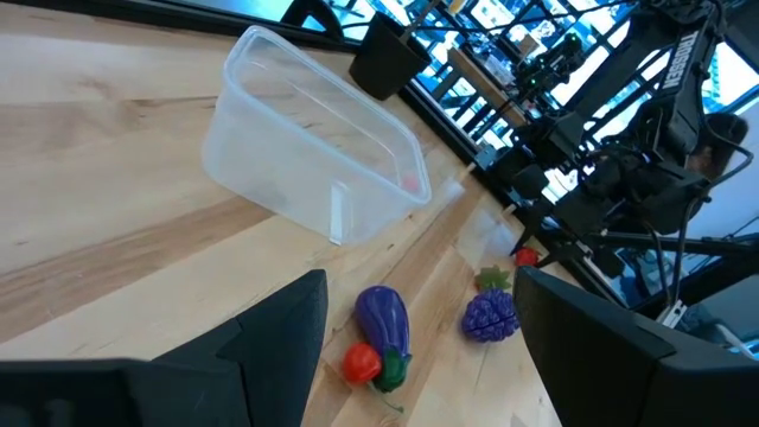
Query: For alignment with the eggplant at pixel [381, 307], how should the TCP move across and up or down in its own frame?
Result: 0.012 m left, then 0.102 m down.
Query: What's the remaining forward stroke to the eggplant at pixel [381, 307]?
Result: 0.144 m.
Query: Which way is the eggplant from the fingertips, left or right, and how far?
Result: 0.012 m left.
